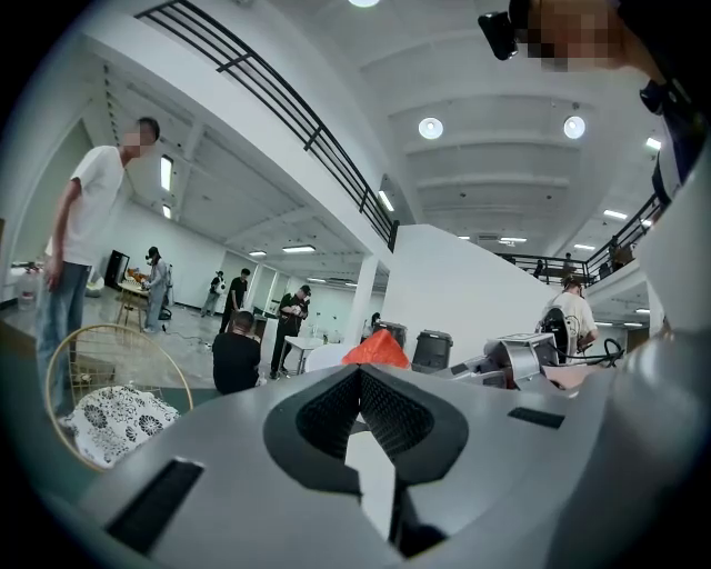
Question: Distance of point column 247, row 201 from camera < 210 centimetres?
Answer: no

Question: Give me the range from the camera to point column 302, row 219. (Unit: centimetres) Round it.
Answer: 272 centimetres

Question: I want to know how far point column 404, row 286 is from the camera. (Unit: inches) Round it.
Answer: 153 inches

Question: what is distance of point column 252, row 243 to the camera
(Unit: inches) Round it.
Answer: 191 inches

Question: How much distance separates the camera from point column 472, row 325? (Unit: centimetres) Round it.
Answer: 308 centimetres

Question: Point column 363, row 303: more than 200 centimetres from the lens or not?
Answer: yes

